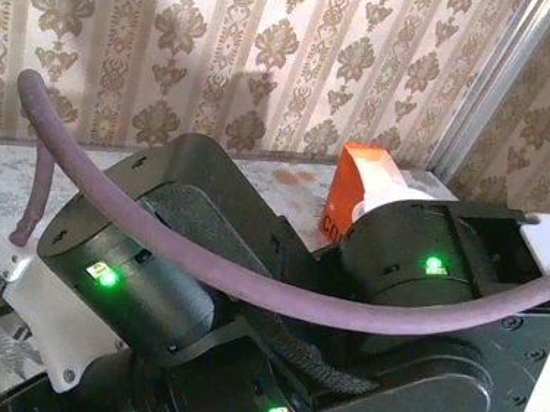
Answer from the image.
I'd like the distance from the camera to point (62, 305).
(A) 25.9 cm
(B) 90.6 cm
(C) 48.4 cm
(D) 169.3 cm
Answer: A
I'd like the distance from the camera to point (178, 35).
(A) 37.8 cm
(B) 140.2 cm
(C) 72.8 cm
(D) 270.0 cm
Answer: C
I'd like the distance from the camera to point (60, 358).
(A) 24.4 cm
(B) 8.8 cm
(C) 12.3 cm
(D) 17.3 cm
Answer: A
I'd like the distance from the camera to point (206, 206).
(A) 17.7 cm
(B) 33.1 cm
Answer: A
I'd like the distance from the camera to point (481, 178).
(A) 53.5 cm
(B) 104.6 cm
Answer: B
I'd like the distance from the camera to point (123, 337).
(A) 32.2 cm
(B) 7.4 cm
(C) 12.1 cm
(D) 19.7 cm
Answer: D
